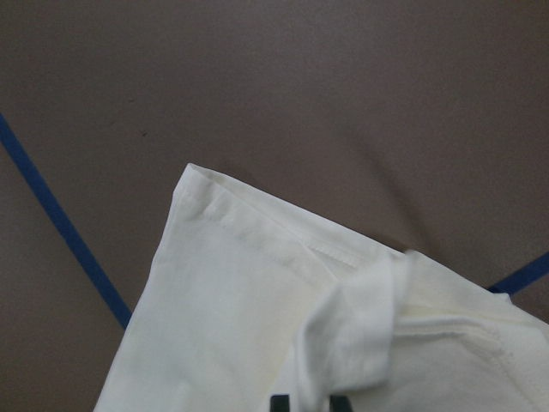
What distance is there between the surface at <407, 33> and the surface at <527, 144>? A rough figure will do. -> The estimated distance from the surface at <527, 144> to the surface at <407, 33> is 3 inches.
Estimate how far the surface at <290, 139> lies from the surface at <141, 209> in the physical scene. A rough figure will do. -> Going straight from the surface at <141, 209> to the surface at <290, 139> covers 4 inches.
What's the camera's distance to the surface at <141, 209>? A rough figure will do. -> From the viewpoint of this photo, the surface at <141, 209> is 9 inches away.
